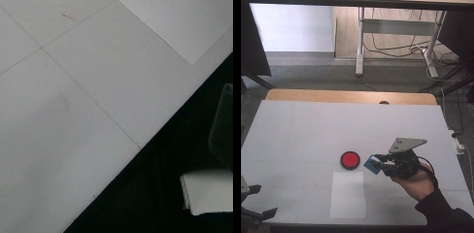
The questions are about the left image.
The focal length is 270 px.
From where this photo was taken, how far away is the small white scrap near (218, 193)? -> about 24.3 centimeters
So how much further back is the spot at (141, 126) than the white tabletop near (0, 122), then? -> about 4.2 centimeters
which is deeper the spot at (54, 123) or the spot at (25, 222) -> the spot at (54, 123)
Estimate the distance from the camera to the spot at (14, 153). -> about 16.8 centimeters
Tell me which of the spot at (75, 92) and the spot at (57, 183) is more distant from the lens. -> the spot at (75, 92)
